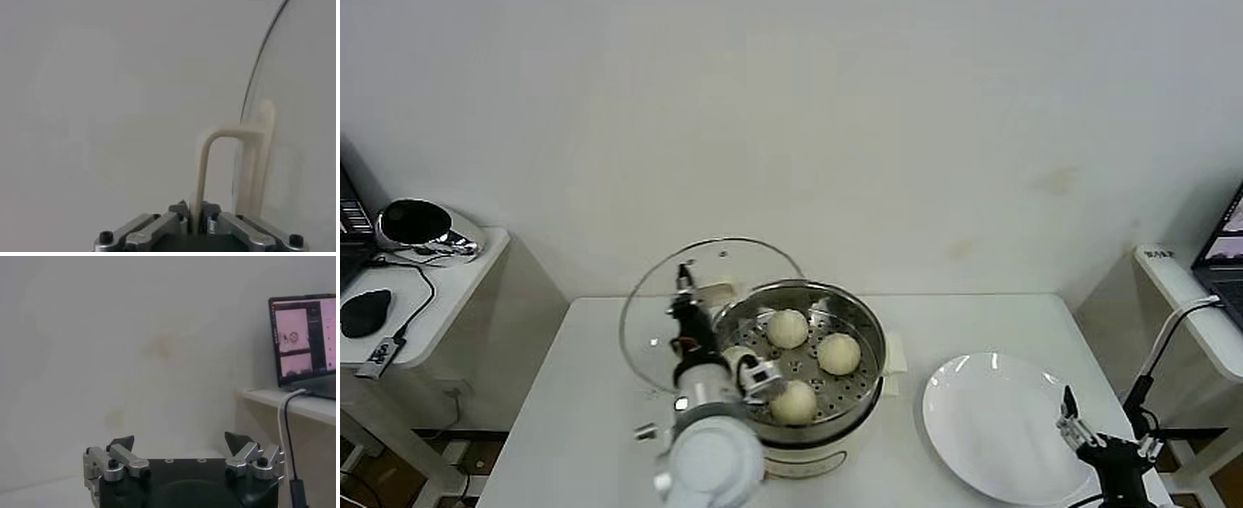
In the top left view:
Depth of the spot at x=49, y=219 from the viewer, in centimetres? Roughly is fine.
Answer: Roughly 52cm
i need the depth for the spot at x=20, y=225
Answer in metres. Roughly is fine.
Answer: Roughly 0.52m
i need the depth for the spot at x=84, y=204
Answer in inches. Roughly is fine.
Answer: Roughly 20in
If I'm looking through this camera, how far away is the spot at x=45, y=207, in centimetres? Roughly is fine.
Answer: Roughly 52cm
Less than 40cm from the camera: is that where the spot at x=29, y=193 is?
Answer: No
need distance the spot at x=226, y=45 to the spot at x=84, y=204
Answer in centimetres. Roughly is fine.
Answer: Roughly 36cm
